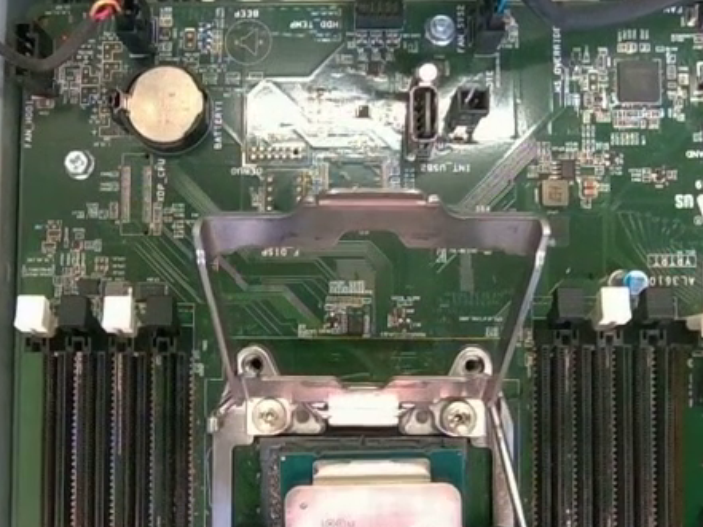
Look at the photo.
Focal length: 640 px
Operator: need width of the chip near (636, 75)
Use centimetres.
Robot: Around 1.1 cm across.
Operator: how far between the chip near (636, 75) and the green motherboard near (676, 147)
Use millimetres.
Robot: Estimated: 21 mm.
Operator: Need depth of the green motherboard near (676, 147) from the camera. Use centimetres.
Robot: The depth is 16.3 cm.
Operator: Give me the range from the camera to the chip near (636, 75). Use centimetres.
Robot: The chip near (636, 75) sits about 16.4 cm away.
